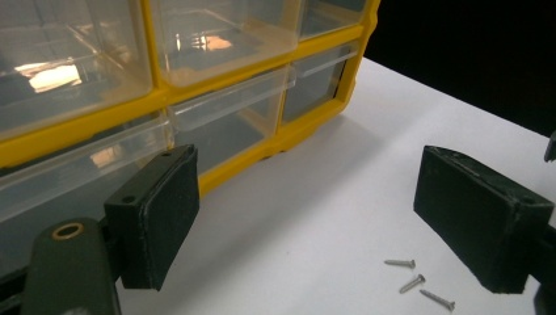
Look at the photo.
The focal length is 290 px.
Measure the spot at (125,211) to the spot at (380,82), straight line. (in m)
approx. 0.488 m

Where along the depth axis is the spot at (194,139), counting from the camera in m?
approx. 0.220 m

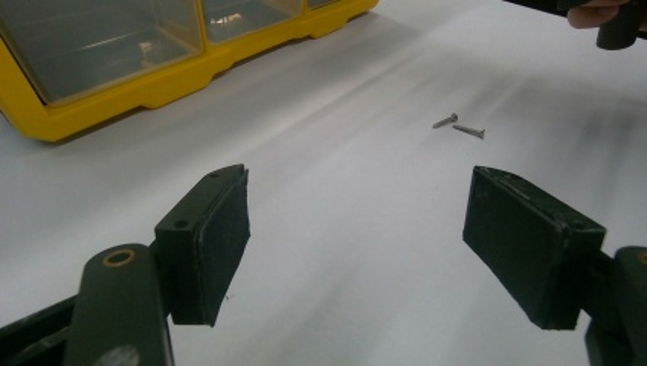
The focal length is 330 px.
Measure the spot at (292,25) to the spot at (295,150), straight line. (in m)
approx. 0.161 m

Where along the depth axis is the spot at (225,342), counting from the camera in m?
approx. 0.145 m

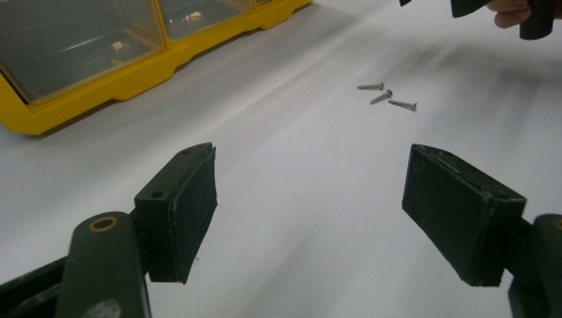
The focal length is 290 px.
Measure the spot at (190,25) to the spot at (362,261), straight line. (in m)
approx. 0.259 m

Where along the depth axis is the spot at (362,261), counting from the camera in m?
approx. 0.163 m

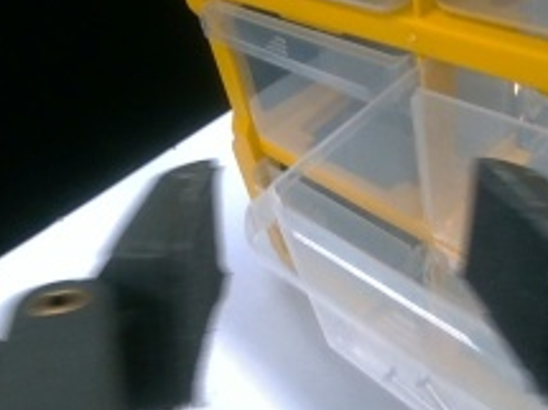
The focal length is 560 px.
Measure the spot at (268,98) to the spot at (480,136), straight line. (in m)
approx. 0.133 m

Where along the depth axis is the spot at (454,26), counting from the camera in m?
approx. 0.171 m

